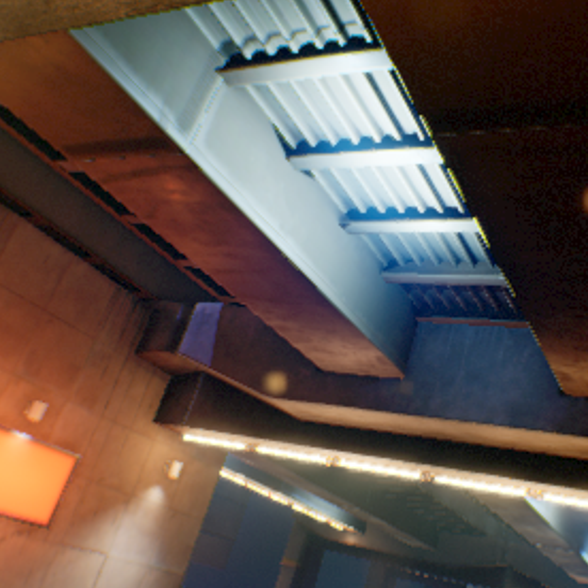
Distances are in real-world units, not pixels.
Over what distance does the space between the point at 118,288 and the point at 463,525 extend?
30882 mm

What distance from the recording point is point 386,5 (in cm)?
565

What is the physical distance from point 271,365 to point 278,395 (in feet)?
2.69

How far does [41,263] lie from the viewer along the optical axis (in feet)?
53.5

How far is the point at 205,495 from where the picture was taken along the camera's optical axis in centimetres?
2069

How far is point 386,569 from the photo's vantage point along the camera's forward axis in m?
59.8

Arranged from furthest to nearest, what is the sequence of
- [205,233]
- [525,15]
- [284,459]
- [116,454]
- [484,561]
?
[484,561]
[284,459]
[116,454]
[205,233]
[525,15]

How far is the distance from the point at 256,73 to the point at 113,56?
1.81 m

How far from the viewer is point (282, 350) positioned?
16.0 m

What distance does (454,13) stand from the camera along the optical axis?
5.46 meters

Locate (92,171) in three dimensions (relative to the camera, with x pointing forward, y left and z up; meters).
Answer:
(10.20, 2.70, 1.70)

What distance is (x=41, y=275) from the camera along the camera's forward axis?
16300 mm

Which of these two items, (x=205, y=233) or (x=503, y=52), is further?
(x=205, y=233)

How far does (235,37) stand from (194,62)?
60 centimetres

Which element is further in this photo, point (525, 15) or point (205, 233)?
point (205, 233)

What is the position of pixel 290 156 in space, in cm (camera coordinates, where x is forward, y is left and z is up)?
(1046, -3, 206)

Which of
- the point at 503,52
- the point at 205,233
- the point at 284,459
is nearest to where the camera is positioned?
the point at 503,52

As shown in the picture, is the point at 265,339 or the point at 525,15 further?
the point at 265,339

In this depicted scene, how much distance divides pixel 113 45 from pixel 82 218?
9690 mm

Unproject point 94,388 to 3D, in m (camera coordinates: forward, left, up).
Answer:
(17.50, 4.60, -2.30)

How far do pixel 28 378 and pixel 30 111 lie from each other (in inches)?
330

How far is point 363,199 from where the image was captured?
1152cm

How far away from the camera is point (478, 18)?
5.41 meters
